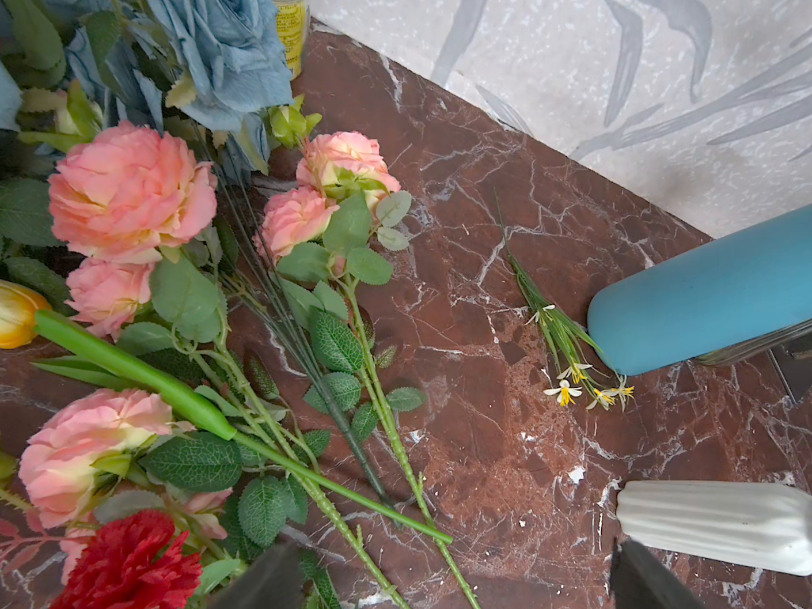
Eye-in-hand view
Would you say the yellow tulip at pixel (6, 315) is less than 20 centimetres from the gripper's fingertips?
Nope
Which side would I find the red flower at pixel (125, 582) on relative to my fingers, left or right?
Left
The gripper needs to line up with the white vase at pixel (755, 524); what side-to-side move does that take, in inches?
Right 8.7 inches
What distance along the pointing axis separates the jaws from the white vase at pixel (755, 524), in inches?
5.3 inches
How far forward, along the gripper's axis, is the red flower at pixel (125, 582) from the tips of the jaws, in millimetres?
38 millimetres
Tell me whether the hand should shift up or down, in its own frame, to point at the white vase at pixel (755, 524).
Down
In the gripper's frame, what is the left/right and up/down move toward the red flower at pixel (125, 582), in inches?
Left 5.3 inches, down 2.5 inches
